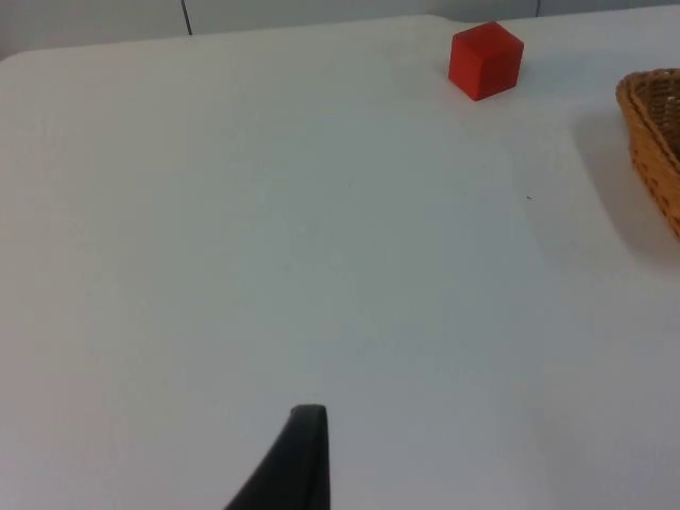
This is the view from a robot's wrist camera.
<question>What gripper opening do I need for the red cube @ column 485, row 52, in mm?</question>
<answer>Something like 66 millimeters.</answer>
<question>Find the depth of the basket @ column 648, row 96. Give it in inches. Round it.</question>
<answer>The camera is 22 inches from the basket @ column 648, row 96.</answer>
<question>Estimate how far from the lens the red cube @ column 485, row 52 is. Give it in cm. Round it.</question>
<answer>Somewhere near 61 centimeters.</answer>
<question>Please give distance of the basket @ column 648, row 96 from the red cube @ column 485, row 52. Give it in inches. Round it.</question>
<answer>My estimate is 6 inches.</answer>
